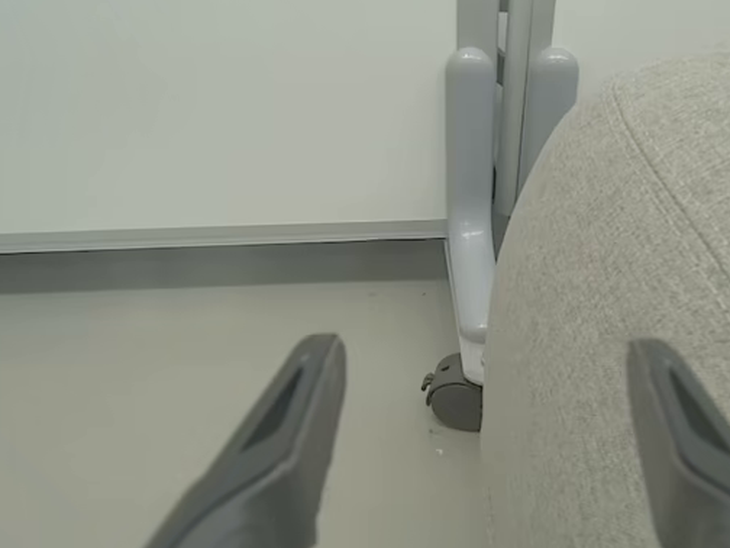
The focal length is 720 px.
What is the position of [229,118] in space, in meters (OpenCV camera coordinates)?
(-0.109, -0.127, 0.606)

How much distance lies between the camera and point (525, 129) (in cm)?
58.4

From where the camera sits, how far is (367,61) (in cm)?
57.3

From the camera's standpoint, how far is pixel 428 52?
567 millimetres

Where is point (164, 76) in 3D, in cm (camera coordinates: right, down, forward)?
(-15.6, -15.5, 58.7)

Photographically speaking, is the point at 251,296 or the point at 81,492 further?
the point at 251,296

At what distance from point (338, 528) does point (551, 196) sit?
1.027 ft

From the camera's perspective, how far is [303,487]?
8.8 centimetres

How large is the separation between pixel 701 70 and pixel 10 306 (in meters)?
0.67

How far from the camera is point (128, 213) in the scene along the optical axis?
660 mm

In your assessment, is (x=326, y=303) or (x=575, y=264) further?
(x=326, y=303)

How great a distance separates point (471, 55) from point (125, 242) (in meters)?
0.35

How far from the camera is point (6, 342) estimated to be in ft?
2.21

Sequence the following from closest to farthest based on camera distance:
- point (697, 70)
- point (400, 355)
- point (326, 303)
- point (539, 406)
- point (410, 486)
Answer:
point (539, 406), point (697, 70), point (410, 486), point (400, 355), point (326, 303)

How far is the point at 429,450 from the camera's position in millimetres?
531

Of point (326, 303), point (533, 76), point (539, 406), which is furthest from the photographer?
point (326, 303)

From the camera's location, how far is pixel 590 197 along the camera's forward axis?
0.764 feet

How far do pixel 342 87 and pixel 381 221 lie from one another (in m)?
0.13

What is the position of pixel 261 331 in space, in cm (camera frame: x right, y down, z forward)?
(-9.2, 5.3, 65.9)

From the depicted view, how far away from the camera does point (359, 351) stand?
24.65 inches

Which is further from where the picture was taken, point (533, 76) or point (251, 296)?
point (251, 296)

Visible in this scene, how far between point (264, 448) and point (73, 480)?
0.51 m

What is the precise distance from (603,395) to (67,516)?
44.9cm
